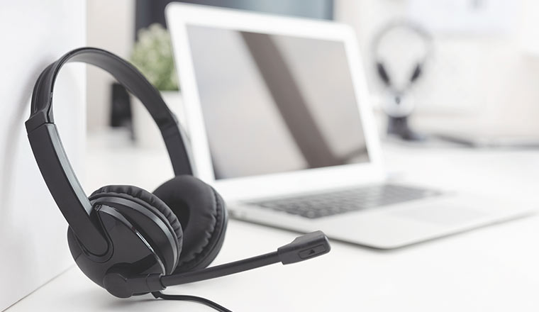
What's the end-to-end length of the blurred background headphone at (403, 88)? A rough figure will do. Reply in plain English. around 0.29 m
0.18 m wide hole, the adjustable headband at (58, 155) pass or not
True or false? True
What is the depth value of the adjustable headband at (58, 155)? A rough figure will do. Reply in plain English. The camera is 0.68 m from the adjustable headband at (58, 155).
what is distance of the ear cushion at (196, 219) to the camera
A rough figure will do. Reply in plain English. Approximately 0.76 m.
